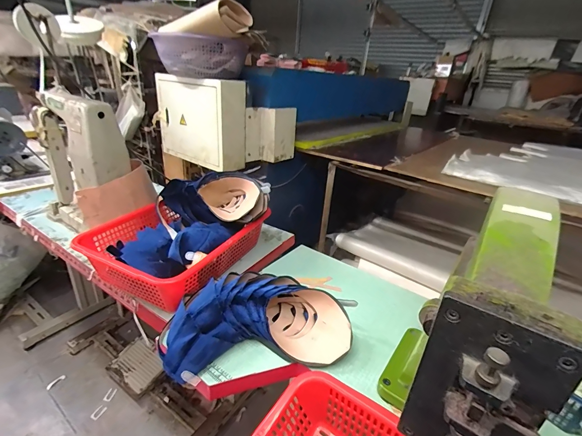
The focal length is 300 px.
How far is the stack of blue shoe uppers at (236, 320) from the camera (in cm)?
58.7
